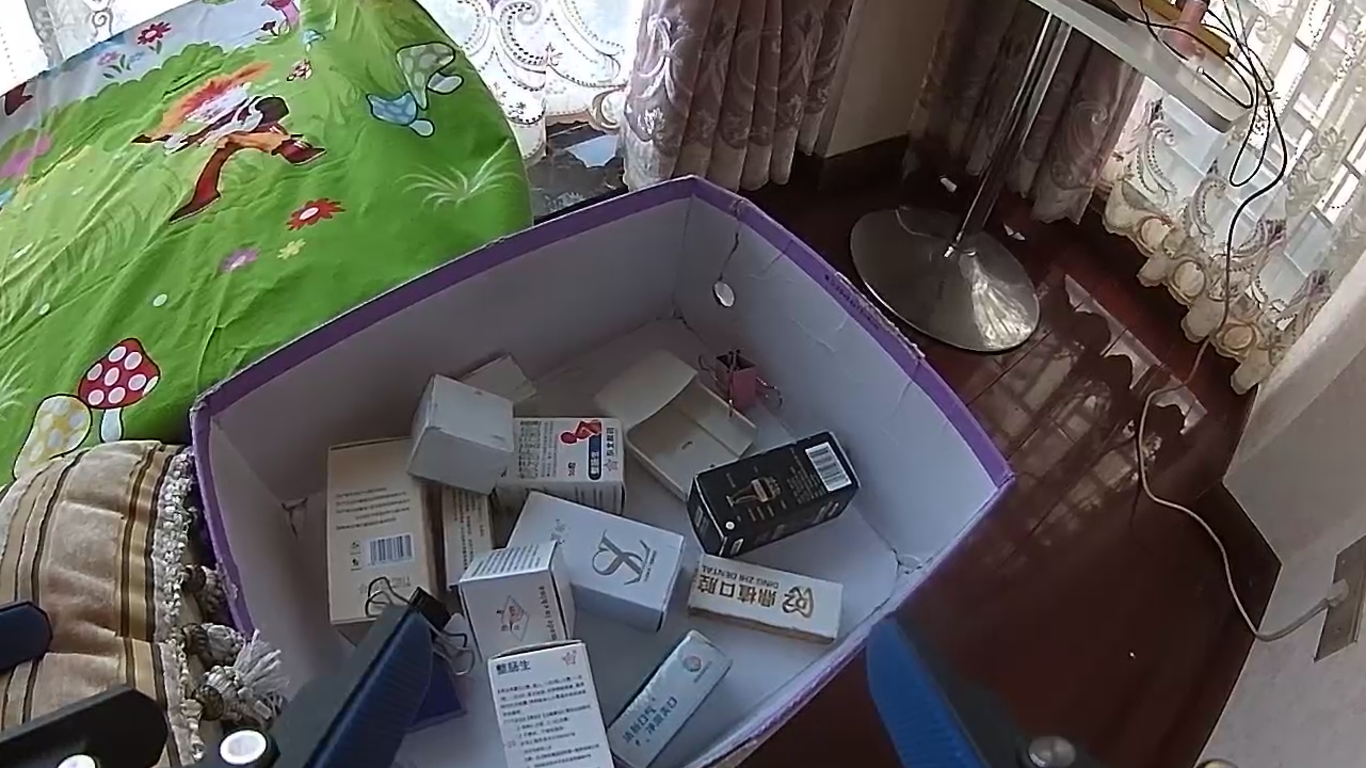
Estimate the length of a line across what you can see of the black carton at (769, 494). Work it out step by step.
Actual span ≈ 9.1 cm
Endpoints: (692, 523), (849, 465)
Span in the image = √((849 − 692)² + (523 − 465)²) = 167 px
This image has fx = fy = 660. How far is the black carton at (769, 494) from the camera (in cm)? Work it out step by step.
Depth = focal length × actual span / span in the image = 660 × 9.1 / 167 = 36.0 cm
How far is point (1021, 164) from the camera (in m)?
1.28
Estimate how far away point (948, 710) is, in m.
0.08
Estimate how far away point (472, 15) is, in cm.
83.1
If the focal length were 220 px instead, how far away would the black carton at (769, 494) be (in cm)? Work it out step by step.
Depth = focal length × actual span / span in the image = 220 × 9.1 / 167 = 12.0 cm
